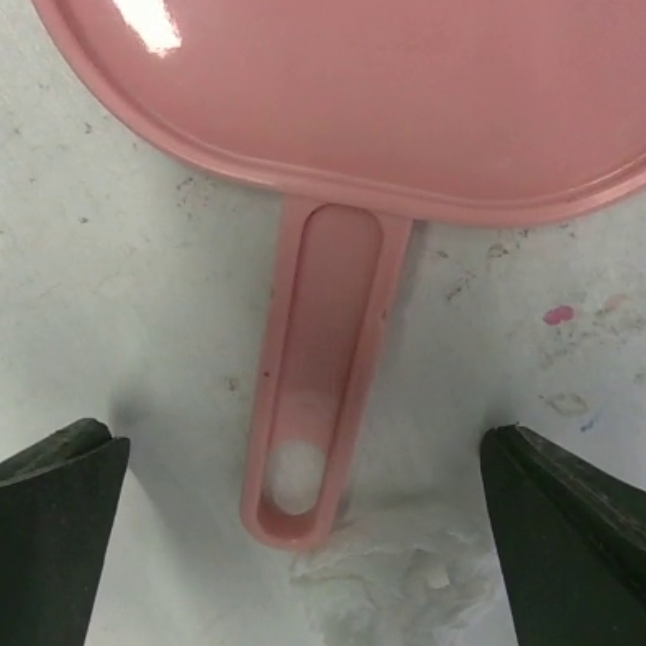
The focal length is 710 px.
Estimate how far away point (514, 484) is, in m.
0.131
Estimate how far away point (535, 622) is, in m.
0.119
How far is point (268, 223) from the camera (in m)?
0.132
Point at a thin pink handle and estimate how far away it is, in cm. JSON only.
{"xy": [340, 258], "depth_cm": 13.3}
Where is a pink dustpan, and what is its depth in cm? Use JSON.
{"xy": [484, 94], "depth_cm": 11.9}
